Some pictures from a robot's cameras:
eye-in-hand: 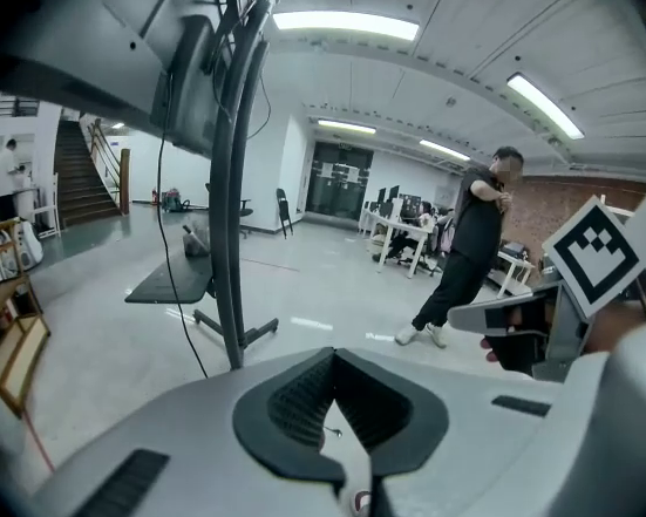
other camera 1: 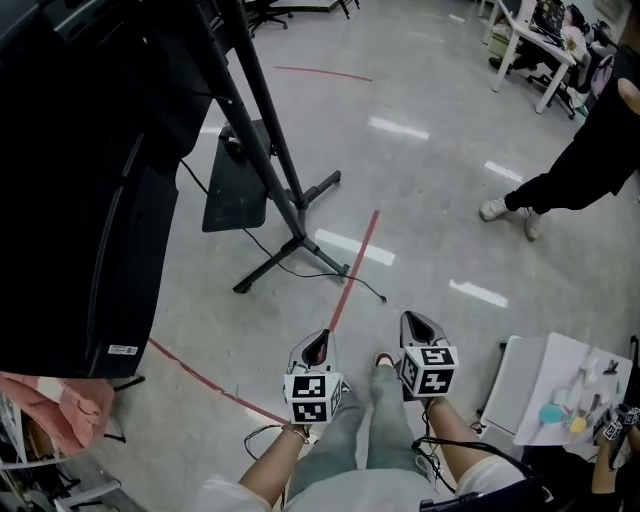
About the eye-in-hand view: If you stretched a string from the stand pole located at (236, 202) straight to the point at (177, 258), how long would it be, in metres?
0.32 m
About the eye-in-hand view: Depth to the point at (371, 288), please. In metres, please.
1.97 m
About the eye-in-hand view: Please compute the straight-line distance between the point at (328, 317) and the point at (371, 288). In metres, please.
0.79 m
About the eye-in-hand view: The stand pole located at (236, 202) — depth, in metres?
0.63 m
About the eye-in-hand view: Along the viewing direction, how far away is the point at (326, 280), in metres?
1.98 m
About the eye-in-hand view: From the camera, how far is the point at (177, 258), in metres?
0.59 m
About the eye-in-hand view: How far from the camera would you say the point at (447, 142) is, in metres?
3.16 m
